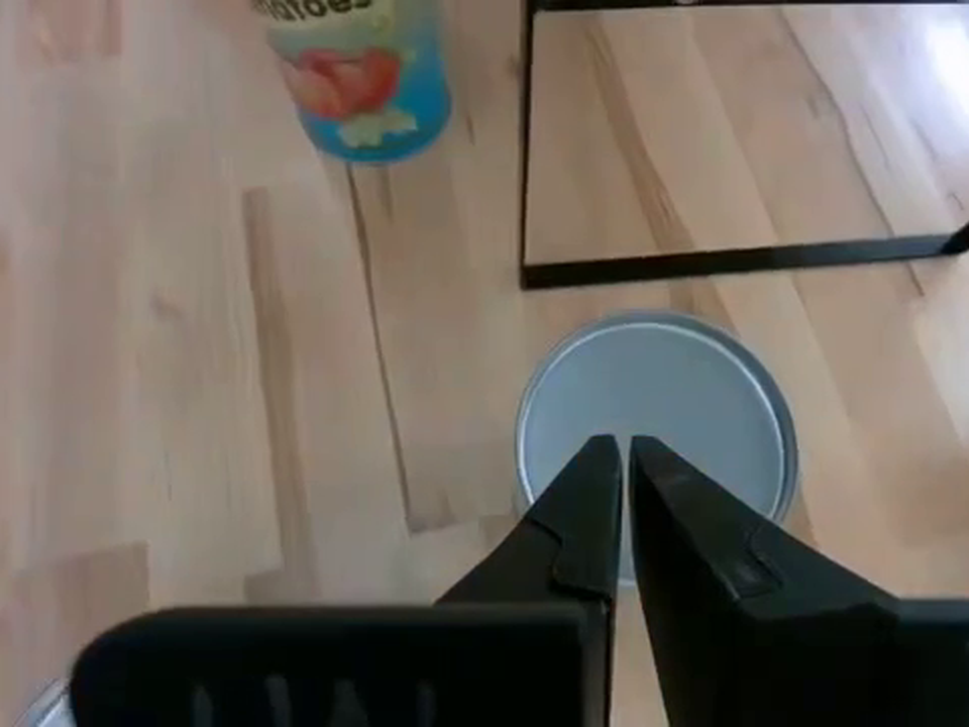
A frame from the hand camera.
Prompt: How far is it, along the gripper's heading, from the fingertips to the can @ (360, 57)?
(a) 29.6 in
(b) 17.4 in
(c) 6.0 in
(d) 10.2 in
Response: c

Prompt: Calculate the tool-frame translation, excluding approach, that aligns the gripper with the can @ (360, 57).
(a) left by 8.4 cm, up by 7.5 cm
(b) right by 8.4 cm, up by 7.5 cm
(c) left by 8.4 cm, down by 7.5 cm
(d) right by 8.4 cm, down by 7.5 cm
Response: a

